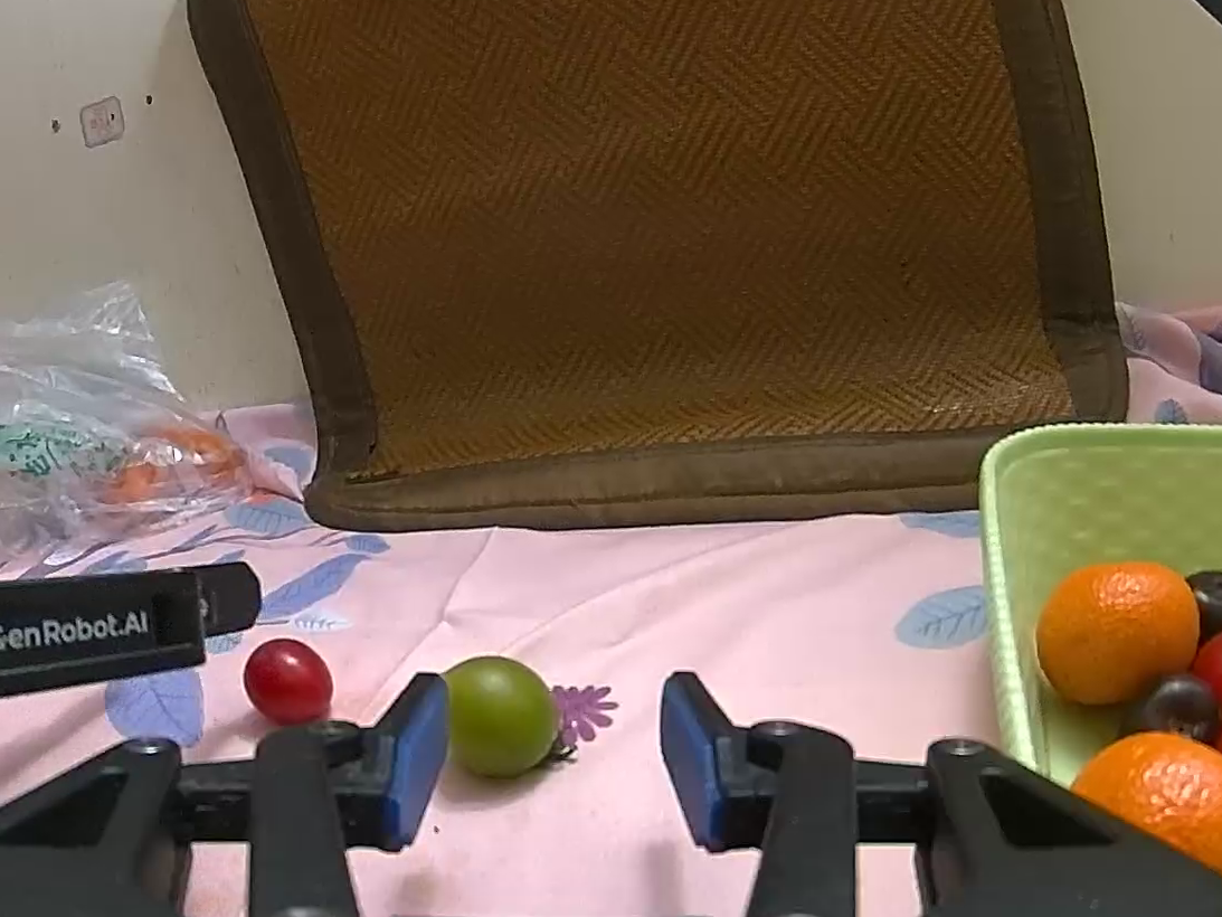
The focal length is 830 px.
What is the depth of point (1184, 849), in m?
0.078
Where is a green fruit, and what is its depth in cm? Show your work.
Pixel: (500, 714)
Endpoints: (497, 657), (508, 781)
Apparent span = √((508 − 497)² + (781 − 657)²) = 124 px
Physical span ≈ 3.0 cm
Depth = focal length × physical span ÷ apparent span = 830 × 3.0 ÷ 124 = 20.1 cm
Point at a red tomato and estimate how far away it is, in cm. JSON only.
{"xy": [286, 680], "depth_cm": 22.1}
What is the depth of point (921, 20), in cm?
27.0
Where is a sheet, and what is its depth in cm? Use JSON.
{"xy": [738, 605], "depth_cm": 24.9}
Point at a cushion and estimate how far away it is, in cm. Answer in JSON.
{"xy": [660, 148], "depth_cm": 32.3}
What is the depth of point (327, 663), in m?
0.231
